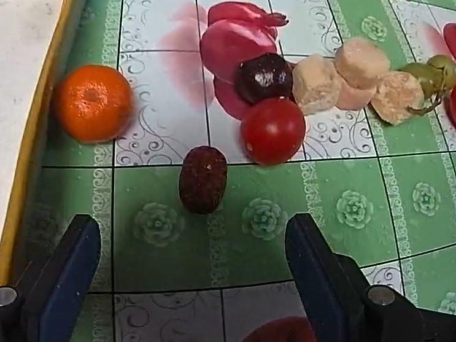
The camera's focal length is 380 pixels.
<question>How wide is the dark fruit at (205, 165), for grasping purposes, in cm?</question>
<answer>Around 2.0 centimeters.</answer>
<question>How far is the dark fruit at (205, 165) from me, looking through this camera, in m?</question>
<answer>Around 0.160 meters.</answer>
